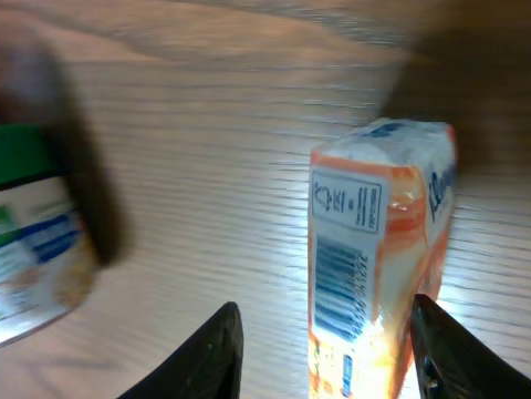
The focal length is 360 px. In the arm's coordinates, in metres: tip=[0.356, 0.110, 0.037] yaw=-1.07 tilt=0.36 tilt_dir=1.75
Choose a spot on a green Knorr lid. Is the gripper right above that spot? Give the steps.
Green Knorr lid: pixel (8, 155)
Where the gripper would land: (317, 330)
Gap right in the picture ≈ -0.142 m
Gap up in the picture ≈ 0.033 m
Picture right, in the arm's axes = (cos(yaw), sin(yaw)) = (cos(-1.07), sin(-1.07)) = (0.480, -0.877)
Picture up, in the arm's axes = (-sin(yaw), cos(yaw)) = (0.877, 0.480)
Move = gap right · picture right + gap up · picture up = -0.142 · (0.480, -0.877) + 0.033 · (0.877, 0.480) = (-0.039, 0.140) m
Goal = tip + move = (0.356, 0.110) + (-0.039, 0.140) = (0.317, 0.250) m
Length of the move = √((-0.039)² + 0.140²) = 0.145 m
Lined up (within 0.02 m)? 0.145 ≥ 0.02, so no
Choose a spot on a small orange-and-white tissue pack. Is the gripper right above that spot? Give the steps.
Small orange-and-white tissue pack: pixel (382, 171)
Where the gripper would land: (317, 330)
Gap right in the picture ≈ 0.014 m
Gap up in the picture ≈ 0.045 m
Picture right, in the arm's axes = (cos(yaw), sin(yaw)) = (cos(-1.07), sin(-1.07)) = (0.480, -0.877)
Picture up, in the arm's axes = (-sin(yaw), cos(yaw)) = (0.877, 0.480)
Move = gap right · picture right + gap up · picture up = 0.014 · (0.480, -0.877) + 0.045 · (0.877, 0.480) = (0.046, 0.009) m
Goal = tip + move = (0.356, 0.110) + (0.046, 0.009) = (0.402, 0.119) m
Length of the move = √(0.046² + 0.009²) = 0.047 m
Lined up (within 0.02 m)? 0.047 ≥ 0.02, so no
